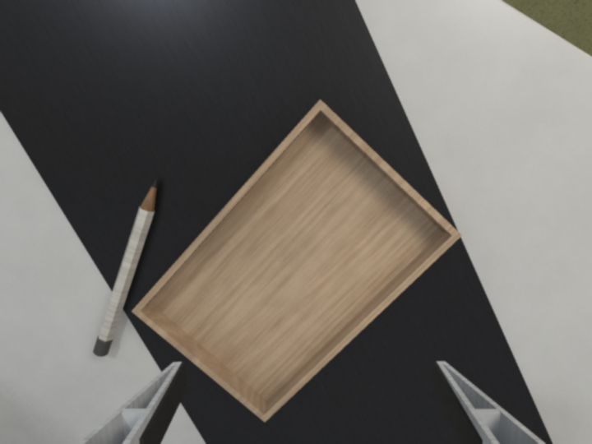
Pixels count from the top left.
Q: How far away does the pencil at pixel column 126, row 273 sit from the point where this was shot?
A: 26 centimetres
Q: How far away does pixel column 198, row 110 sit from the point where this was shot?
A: 24 centimetres
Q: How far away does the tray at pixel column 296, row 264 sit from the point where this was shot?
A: 26 centimetres
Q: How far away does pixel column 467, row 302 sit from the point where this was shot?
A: 26 centimetres
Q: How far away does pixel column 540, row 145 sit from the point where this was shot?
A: 24 centimetres
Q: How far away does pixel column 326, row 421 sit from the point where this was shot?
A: 28 centimetres
